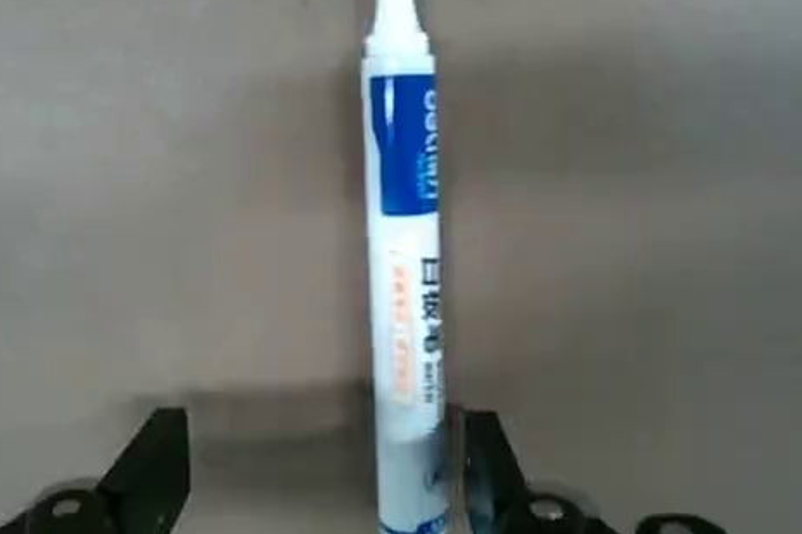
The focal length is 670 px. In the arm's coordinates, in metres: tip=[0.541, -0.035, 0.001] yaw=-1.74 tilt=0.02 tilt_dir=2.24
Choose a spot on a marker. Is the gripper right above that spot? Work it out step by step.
Marker: pixel (405, 242)
Going straight down, the gripper lands at: (328, 436)
Gap right in the image ≈ 0.017 m
Gap up in the image ≈ 0.049 m
Image right, in the arm's axes = (cos(yaw), sin(yaw)) = (cos(-1.74), sin(-1.74)) = (-0.168, -0.986)
Image up, in the arm's axes = (-sin(yaw), cos(yaw)) = (0.986, -0.168)
Move = gap right · image right + gap up · image up = 0.017 · (-0.168, -0.986) + 0.049 · (0.986, -0.168) = (0.045, -0.025) m
Goal = tip + move = (0.541, -0.035) + (0.045, -0.025) = (0.586, -0.060) m
Distance to move = √(0.045² + (-0.025)²) = 0.051 m
Lined up (within 0.02 m)? 0.051 ≥ 0.02, so no
